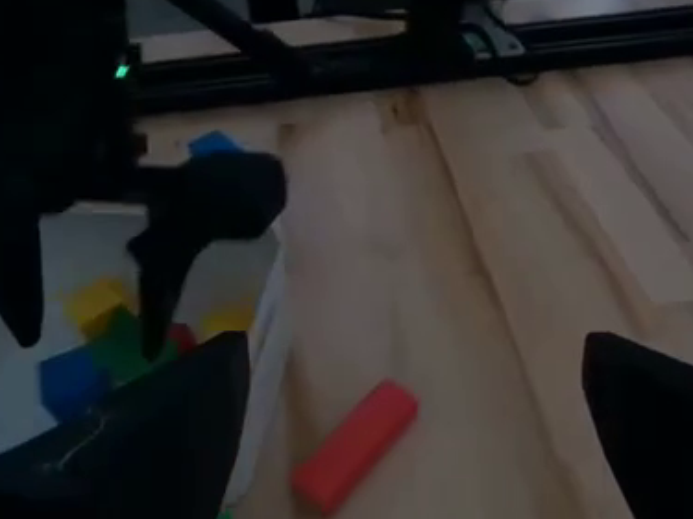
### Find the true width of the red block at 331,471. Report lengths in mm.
Approximately 26 mm.

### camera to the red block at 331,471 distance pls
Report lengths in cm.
About 29.7 cm.

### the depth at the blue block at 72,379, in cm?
The camera is 32.2 cm from the blue block at 72,379.

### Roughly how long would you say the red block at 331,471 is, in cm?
About 7.6 cm.

